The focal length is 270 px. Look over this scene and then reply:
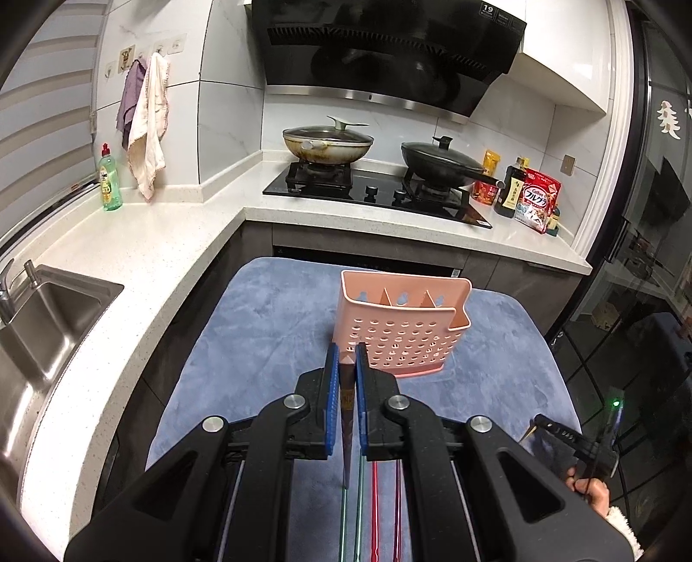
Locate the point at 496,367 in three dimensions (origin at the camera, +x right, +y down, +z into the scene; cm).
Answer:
(27.2, 15.9, 41.2)

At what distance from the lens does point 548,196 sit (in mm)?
849

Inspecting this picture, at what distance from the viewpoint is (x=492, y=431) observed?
54mm

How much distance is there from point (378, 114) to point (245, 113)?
56.9 centimetres

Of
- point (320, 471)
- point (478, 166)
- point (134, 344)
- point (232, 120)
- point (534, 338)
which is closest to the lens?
point (320, 471)

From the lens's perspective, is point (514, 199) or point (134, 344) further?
point (514, 199)

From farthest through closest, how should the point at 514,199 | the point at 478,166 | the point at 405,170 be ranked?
the point at 405,170 → the point at 514,199 → the point at 478,166

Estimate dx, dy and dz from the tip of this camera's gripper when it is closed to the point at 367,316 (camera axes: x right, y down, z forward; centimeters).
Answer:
(2.4, 0.6, 17.2)

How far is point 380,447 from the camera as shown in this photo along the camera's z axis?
61mm

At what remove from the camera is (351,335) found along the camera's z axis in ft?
1.062

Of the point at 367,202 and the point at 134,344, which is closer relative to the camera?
the point at 134,344

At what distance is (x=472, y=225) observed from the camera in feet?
2.592

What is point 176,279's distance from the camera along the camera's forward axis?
15.52 inches

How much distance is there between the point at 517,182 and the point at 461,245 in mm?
498

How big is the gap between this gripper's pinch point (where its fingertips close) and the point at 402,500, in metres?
0.253

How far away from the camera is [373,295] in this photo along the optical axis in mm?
359

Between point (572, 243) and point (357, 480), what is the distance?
48.86 inches

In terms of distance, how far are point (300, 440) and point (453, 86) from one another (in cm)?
117.9

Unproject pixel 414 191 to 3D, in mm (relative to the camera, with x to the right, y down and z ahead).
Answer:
(251, -332, 928)

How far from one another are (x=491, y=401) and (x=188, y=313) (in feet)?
1.811

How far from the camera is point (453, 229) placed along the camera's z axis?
0.732 metres

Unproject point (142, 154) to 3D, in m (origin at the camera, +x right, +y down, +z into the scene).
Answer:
(-0.566, -0.348, 0.509)

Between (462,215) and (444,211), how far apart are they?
0.066 meters

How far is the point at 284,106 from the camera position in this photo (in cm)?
98.2

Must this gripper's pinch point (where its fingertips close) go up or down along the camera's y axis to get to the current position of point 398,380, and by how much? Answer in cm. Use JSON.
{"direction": "down", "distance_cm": 11.6}

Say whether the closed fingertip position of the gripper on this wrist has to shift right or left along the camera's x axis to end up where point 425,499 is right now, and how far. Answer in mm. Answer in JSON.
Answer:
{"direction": "right", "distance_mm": 16}
